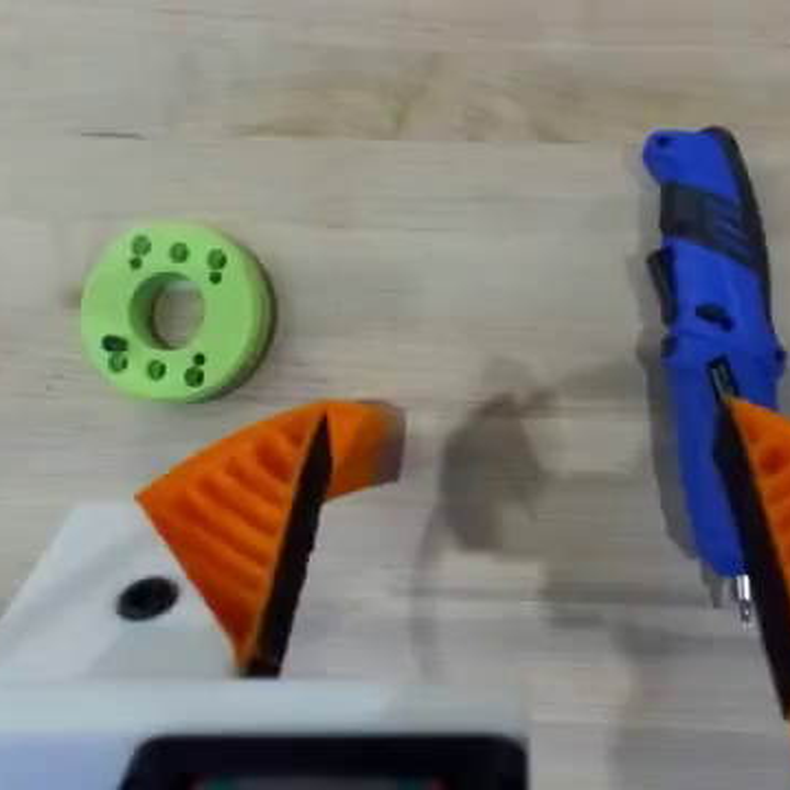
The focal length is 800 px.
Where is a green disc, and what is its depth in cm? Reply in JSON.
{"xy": [167, 253], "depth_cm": 38.6}
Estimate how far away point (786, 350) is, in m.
0.39
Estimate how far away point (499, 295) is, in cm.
39.7
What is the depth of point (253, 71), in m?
0.41
